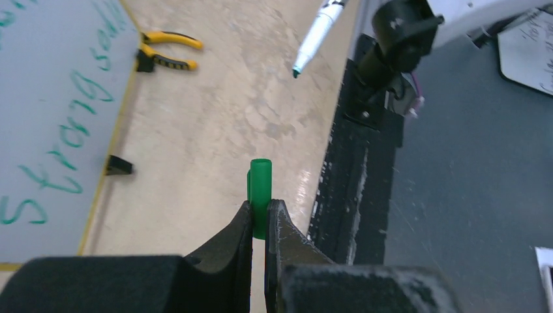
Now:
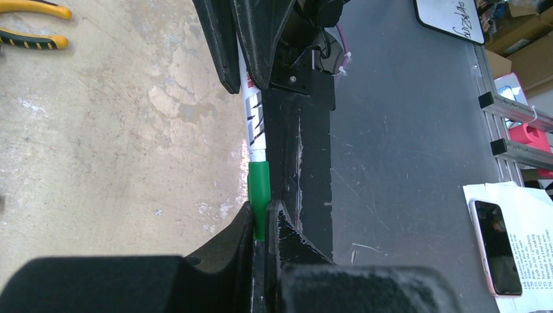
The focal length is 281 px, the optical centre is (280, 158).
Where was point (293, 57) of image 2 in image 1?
[368, 95]
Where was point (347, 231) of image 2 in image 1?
[398, 262]
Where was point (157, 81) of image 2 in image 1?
[253, 101]
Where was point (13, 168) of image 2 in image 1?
[145, 151]
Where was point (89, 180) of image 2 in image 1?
[192, 170]
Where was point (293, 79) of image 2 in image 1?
[365, 114]
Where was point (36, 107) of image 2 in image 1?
[167, 109]
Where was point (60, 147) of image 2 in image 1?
[177, 141]
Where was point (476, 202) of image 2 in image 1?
[551, 269]
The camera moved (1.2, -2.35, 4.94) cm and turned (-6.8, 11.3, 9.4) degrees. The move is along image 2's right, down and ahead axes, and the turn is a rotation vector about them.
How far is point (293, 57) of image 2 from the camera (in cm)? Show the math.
Match in image 1: (368, 95)
Lens distortion: small
Corrected for the turn = (368, 95) rotated by (6.8, -11.3, -9.4) degrees = (298, 53)
Shift in x = 298 - 293 = 5 px, too small to triangulate
Estimated depth ≈ 41.4 cm
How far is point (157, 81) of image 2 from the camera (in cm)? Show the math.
Match in image 1: (253, 101)
Lens distortion: small
Corrected for the turn = (253, 101) rotated by (6.8, -11.3, -9.4) degrees = (181, 72)
Shift in x = 181 - 157 = 24 px
Pixels from centre = 181 - 280 = -99 px
Depth = (focal length * move right - pixels from centre * move ahead) / shift = (281 * 1.2 - (-99) * 4.94) / 24 = (337.2 - (-489.06)) / 24 = 826.26 / 24 = 34.4 cm
